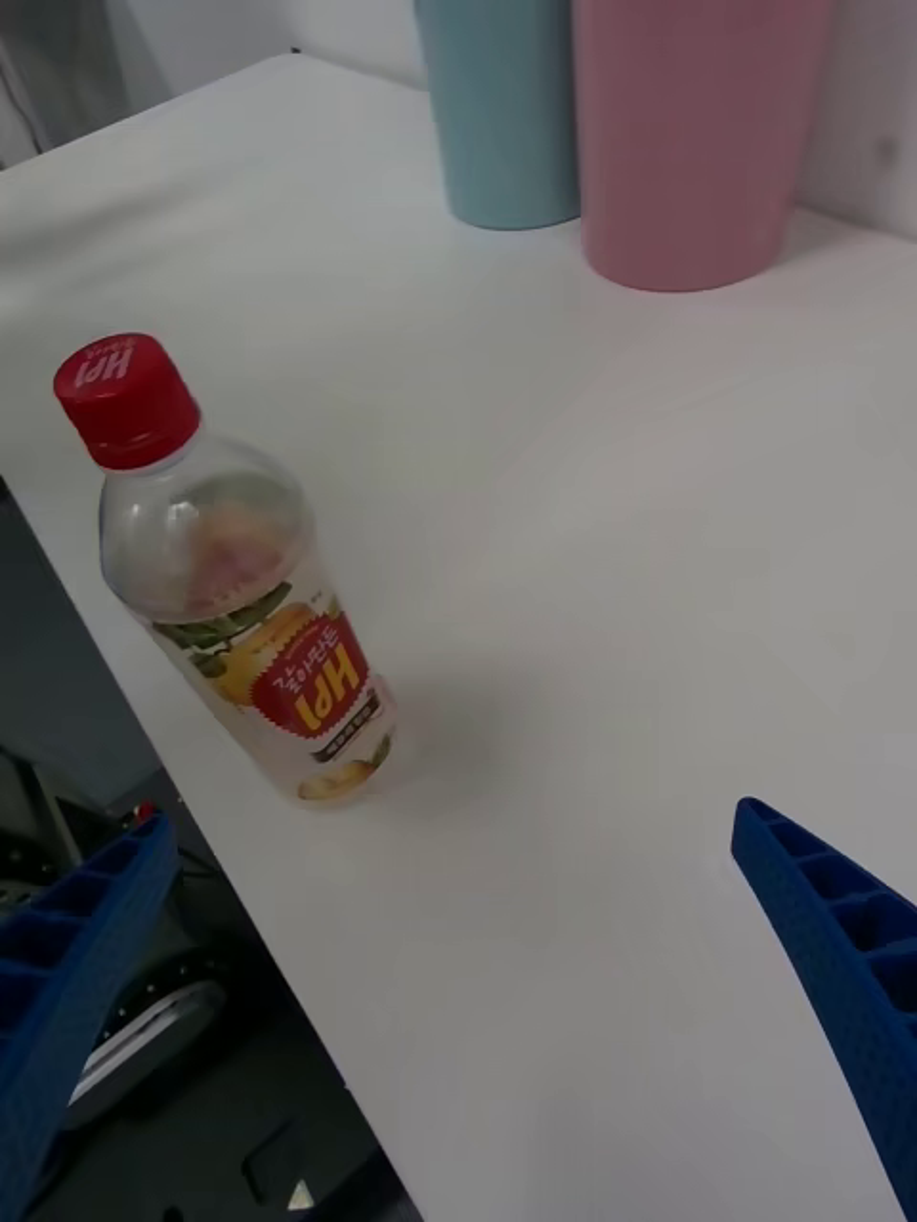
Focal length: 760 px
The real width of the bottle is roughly 63 mm.
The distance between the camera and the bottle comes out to 228 mm.
